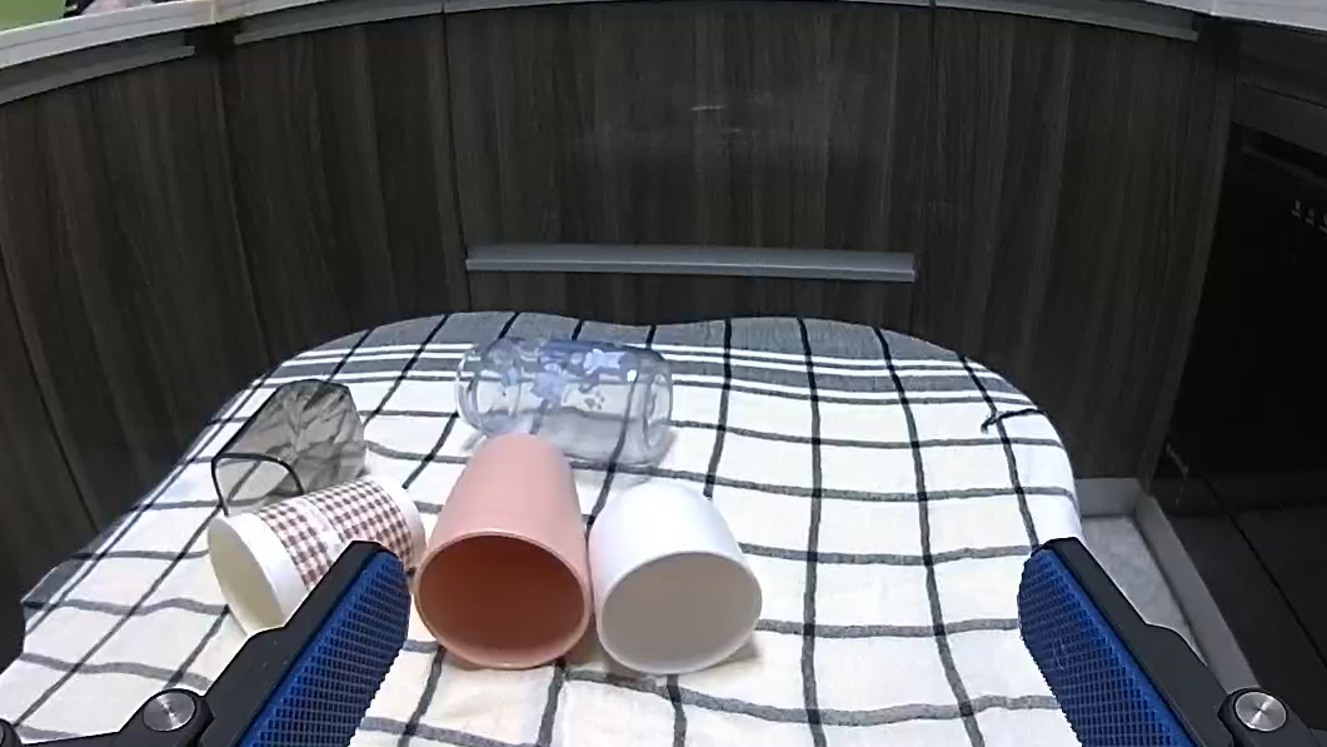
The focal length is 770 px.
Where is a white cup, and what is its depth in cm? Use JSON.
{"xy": [677, 592], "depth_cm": 29.1}
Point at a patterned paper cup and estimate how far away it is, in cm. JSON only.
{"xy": [267, 552], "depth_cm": 27.3}
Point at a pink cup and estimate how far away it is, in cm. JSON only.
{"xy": [503, 574], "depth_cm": 32.5}
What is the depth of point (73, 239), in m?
0.664
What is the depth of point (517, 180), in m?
0.942
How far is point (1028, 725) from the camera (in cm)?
26.6
